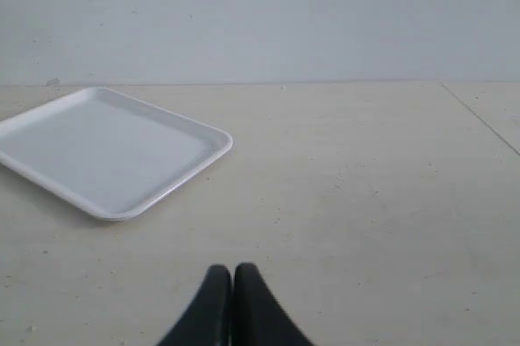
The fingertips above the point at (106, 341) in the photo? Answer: Yes.
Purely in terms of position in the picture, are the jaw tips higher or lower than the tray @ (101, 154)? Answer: Lower.
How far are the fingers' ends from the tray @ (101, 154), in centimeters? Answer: Roughly 41.0 cm.
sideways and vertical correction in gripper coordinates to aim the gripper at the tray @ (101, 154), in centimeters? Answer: 14.8 cm left, then 7.6 cm down.
